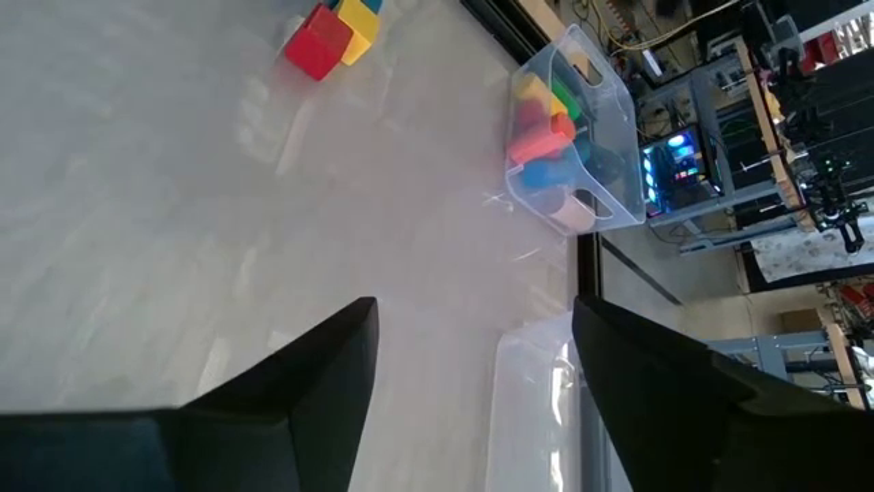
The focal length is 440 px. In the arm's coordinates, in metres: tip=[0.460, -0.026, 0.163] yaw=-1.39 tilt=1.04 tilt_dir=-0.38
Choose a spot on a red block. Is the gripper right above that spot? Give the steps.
Red block: at (317, 45)
Going straight down, the gripper lands at: (232, 390)
Offset right in the image ≈ -0.004 m
Offset up in the image ≈ 0.211 m
Image right, in the arm's axes = (cos(yaw), sin(yaw)) = (cos(-1.39), sin(-1.39)) = (0.180, -0.984)
Image up, in the arm's axes = (-sin(yaw), cos(yaw)) = (0.984, 0.180)
Move = offset right × image right + offset up × image up = -0.004 × (0.180, -0.984) + 0.211 × (0.984, 0.180) = (0.207, 0.042) m
Goal = tip + move = (0.460, -0.026) + (0.207, 0.042) = (0.667, 0.016) m
Distance to move = √(0.207² + 0.042²) = 0.211 m
Lined up (within 0.02 m)? 0.211 ≥ 0.02, so no
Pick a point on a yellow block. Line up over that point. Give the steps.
Yellow block: at (533, 89)
Going straight down, the gripper lands at: (232, 390)
Offset right in the image ≈ 0.230 m
Offset up in the image ≈ 0.327 m
Image right, in the arm's axes = (cos(yaw), sin(yaw)) = (cos(-1.39), sin(-1.39)) = (0.180, -0.984)
Image up, in the arm's axes = (-sin(yaw), cos(yaw)) = (0.984, 0.180)
Move = offset right × image right + offset up × image up = 0.230 × (0.180, -0.984) + 0.327 × (0.984, 0.180) = (0.363, -0.167) m
Goal = tip + move = (0.460, -0.026) + (0.363, -0.167) = (0.823, -0.193) m
Distance to move = √(0.363² + (-0.167)²) = 0.400 m
Lined up before the move (within 0.02 m)? 0.400 ≥ 0.02, so no
